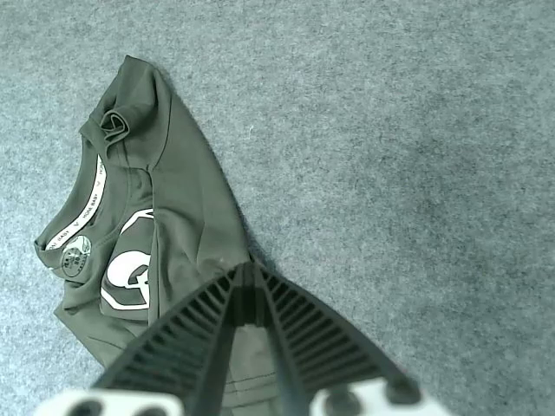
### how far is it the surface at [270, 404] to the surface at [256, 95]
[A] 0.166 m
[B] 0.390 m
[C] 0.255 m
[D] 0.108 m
C

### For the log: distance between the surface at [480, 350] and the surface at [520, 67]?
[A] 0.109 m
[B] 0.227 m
B

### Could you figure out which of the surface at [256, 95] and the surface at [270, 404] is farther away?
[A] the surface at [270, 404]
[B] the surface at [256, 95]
B

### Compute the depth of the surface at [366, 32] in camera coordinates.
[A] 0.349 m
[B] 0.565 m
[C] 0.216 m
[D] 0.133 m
A

